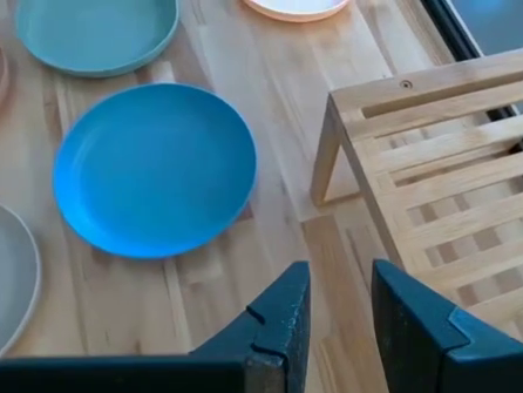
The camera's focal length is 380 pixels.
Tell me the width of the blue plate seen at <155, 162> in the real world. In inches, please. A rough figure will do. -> 8 in
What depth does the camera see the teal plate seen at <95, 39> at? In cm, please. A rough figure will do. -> 47 cm
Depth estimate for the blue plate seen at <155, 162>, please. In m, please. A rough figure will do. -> 0.41 m
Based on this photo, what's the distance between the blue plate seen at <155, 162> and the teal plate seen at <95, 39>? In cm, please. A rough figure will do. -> 20 cm
